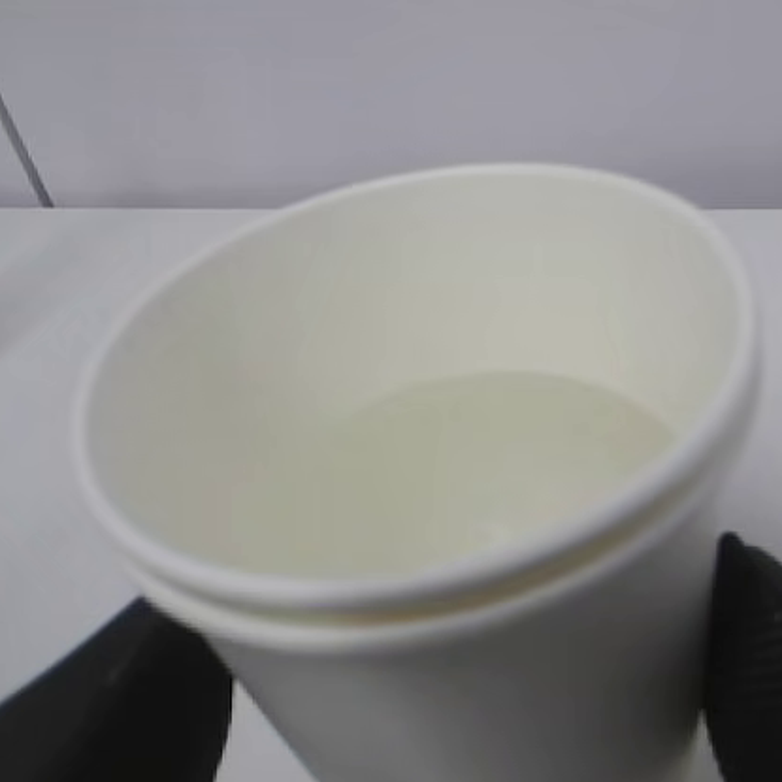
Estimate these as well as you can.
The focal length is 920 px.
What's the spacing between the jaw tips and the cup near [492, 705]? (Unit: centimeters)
3.5 centimeters
